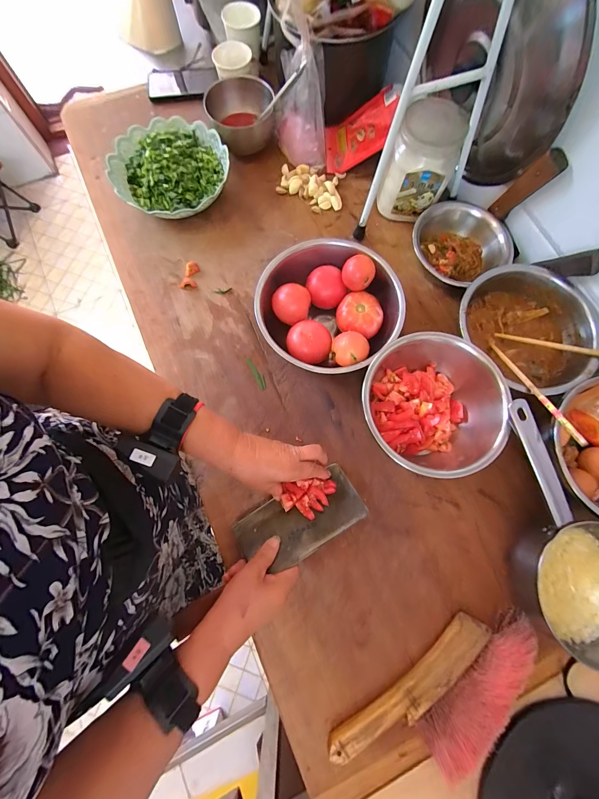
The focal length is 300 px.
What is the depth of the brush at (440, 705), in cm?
37.7
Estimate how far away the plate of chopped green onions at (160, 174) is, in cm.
54.2
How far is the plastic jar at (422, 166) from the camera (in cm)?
50.7
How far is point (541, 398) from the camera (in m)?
0.402
